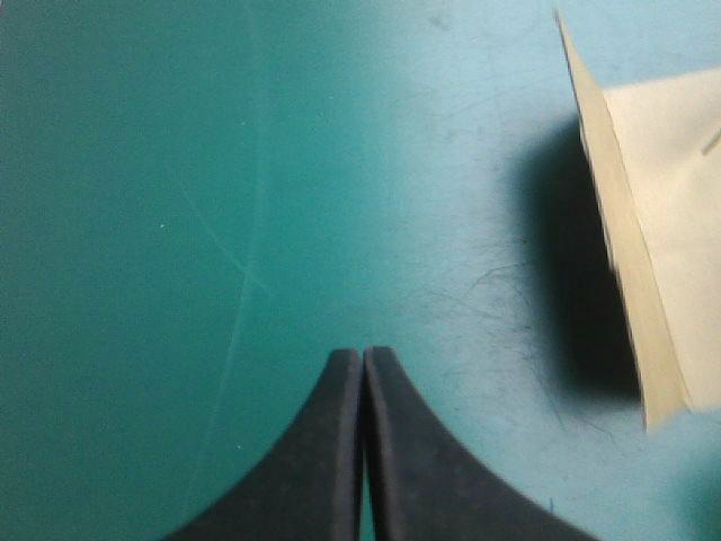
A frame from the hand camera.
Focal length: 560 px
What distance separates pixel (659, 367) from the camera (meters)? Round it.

0.26

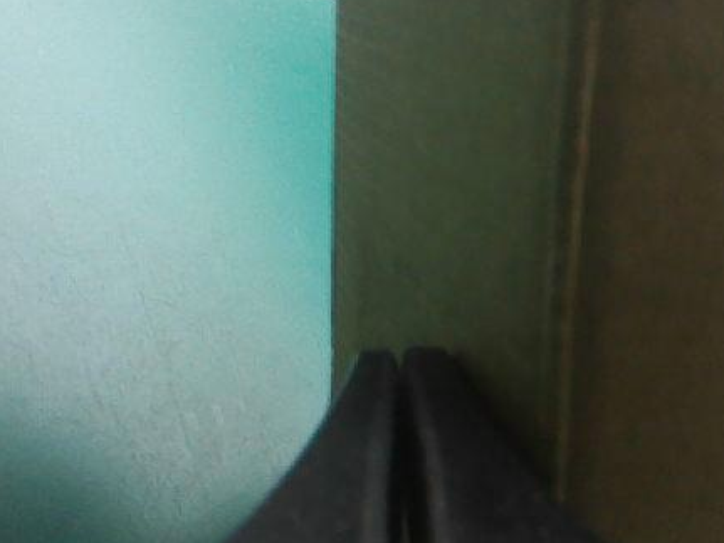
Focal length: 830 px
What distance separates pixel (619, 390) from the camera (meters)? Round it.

0.09

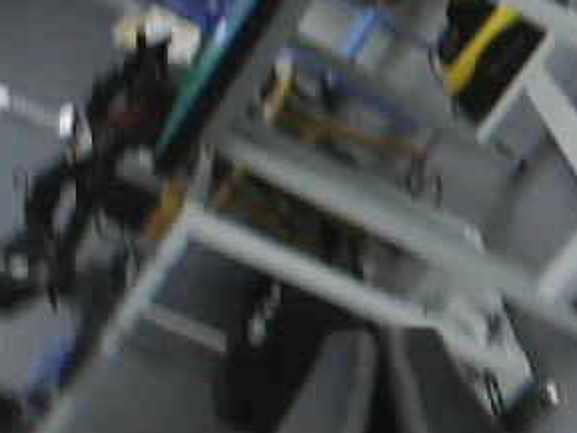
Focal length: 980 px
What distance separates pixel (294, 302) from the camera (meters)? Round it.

1.56

